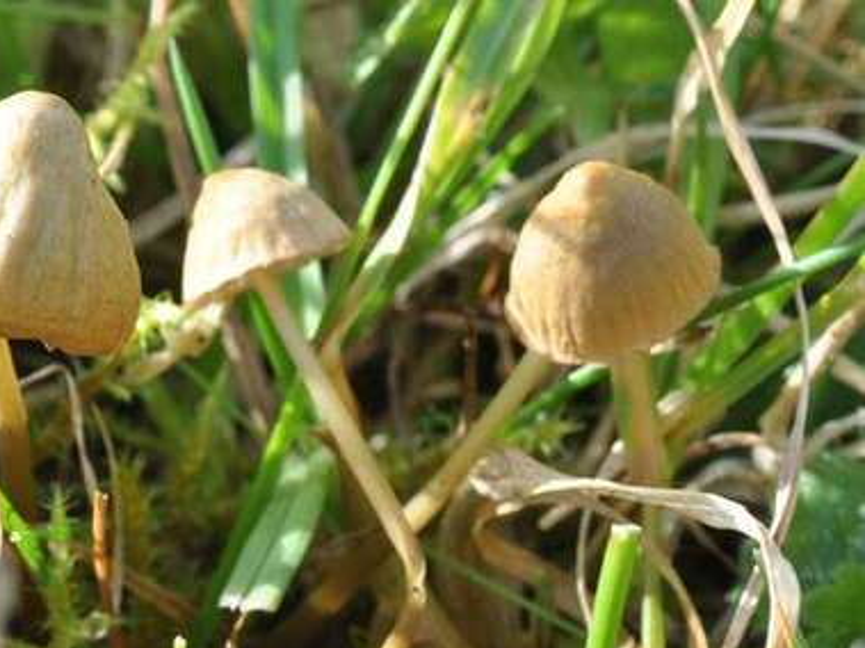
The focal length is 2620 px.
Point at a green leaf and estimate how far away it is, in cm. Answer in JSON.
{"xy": [279, 535], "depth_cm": 20.2}
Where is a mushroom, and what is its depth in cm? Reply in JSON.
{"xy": [256, 261], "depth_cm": 18.5}
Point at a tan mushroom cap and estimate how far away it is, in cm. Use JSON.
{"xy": [12, 233], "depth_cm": 17.5}
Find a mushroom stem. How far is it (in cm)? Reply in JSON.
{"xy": [382, 509], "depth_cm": 19.3}
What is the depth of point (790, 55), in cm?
24.6
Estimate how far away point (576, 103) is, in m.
0.238
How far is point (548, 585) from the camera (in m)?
0.205
